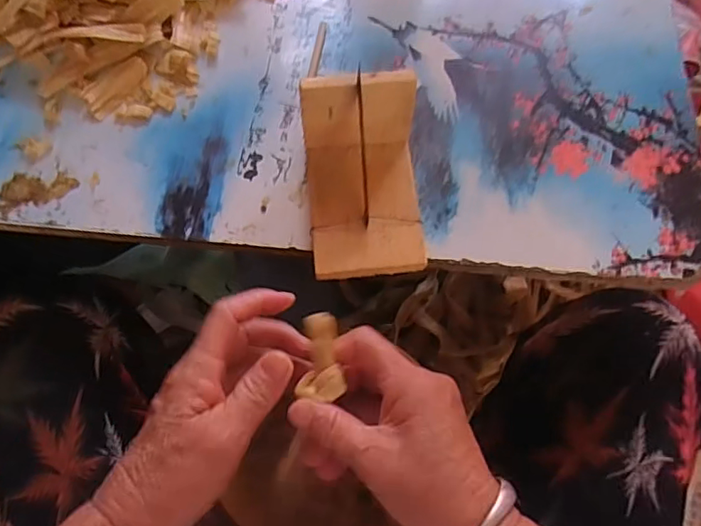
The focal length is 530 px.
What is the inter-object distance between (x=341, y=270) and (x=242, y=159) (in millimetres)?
118

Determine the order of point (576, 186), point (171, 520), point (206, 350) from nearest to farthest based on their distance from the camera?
point (171, 520), point (206, 350), point (576, 186)

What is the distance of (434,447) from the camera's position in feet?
0.867

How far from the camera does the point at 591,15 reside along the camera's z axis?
1.495 ft

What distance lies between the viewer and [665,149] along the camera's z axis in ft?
1.322

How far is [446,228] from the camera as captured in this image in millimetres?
371

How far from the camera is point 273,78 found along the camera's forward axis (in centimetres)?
42.0

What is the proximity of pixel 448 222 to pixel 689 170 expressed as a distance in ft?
0.599

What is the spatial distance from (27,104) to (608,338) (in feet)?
1.581

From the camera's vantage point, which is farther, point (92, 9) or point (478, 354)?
point (478, 354)

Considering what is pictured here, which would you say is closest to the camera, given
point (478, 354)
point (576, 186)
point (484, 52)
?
point (576, 186)

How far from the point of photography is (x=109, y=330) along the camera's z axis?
16.45 inches

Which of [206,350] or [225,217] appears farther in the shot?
[225,217]

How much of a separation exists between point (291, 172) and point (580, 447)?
0.289m

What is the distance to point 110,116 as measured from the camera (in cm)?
39.8

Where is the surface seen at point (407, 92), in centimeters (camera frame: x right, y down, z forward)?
(3.6, -10.9, 34.6)

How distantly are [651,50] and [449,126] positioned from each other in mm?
186

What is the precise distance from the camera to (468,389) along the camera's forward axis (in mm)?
743

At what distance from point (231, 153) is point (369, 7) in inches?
7.16

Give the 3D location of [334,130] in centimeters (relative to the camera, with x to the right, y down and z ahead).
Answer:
(-1.1, -8.9, 36.1)

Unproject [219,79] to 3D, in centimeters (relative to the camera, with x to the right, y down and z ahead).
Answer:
(-10.3, -14.3, 41.7)

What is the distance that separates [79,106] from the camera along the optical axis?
0.399m

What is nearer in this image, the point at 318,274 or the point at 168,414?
the point at 168,414
